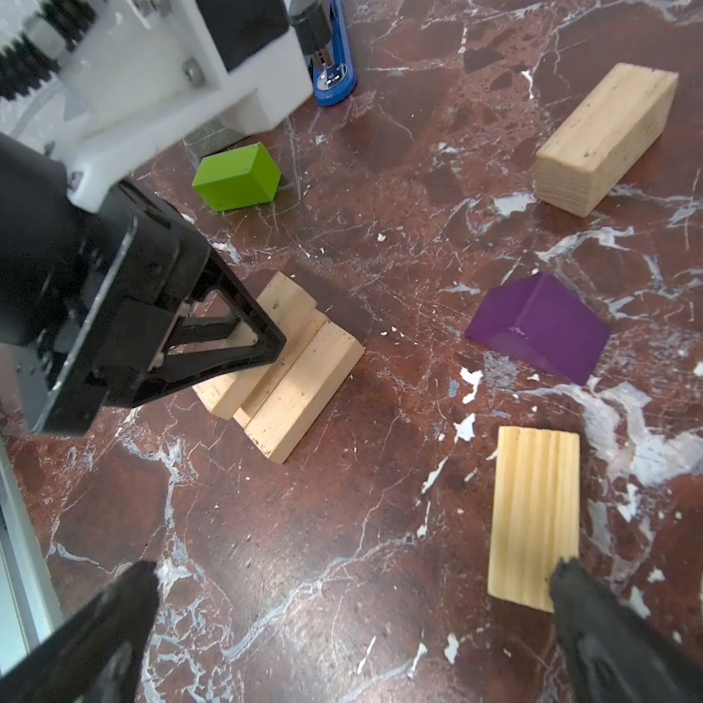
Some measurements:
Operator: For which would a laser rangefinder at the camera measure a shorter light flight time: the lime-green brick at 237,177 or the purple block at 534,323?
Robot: the purple block
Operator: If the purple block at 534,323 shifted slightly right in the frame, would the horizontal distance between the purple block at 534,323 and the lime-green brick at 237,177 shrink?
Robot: no
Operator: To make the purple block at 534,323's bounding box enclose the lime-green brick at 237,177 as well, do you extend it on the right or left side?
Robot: left
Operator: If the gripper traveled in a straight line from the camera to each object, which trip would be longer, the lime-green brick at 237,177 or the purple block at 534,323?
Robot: the lime-green brick
